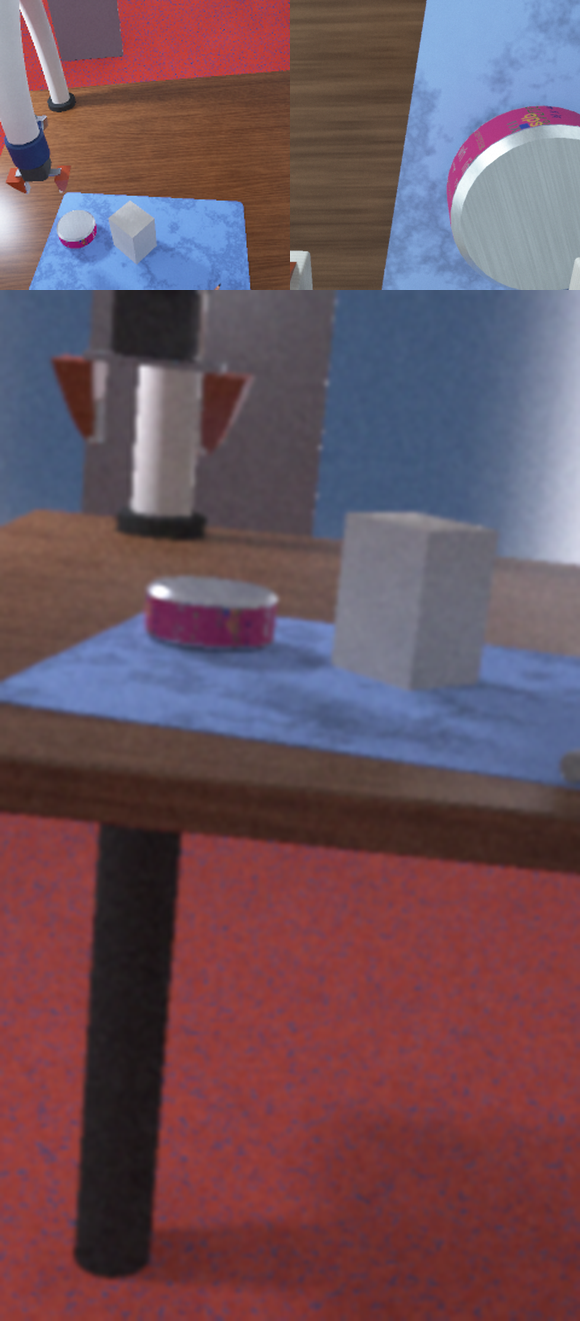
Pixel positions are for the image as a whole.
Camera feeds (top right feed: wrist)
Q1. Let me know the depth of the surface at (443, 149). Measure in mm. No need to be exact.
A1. 235

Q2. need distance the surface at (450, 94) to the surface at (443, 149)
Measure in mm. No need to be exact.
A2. 28

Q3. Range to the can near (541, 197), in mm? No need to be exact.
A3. 208

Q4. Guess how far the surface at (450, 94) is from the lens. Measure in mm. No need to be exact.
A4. 225

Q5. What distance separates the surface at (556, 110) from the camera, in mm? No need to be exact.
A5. 220

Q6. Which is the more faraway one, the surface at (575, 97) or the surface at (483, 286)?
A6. surface at (483, 286)

